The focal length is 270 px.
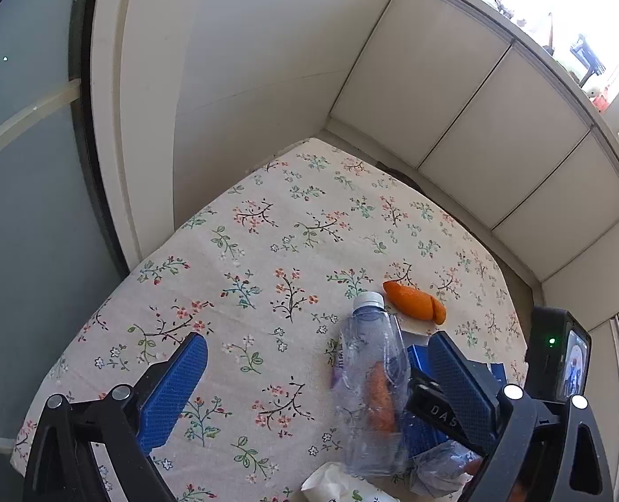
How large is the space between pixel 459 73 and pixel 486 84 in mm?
93

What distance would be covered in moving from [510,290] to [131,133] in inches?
49.30

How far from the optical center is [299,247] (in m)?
0.319

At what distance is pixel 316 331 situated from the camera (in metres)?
0.267

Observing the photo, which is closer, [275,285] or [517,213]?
[275,285]

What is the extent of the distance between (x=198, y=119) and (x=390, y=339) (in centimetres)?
41.1

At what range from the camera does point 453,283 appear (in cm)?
37.6

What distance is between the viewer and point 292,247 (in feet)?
1.035

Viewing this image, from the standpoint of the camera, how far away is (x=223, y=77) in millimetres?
355

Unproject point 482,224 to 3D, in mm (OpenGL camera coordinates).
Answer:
(704, 114, -963)

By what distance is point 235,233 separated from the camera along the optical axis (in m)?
0.297

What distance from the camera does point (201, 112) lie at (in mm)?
372

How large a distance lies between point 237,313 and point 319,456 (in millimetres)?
154

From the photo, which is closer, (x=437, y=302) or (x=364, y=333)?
(x=364, y=333)

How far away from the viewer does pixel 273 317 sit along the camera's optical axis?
0.847 ft

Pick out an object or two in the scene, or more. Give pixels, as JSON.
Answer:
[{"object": "clear plastic bottle", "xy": [373, 392]}]

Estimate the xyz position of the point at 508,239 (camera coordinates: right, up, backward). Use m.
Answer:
(0.823, 0.055, -0.922)

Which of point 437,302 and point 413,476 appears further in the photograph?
point 437,302
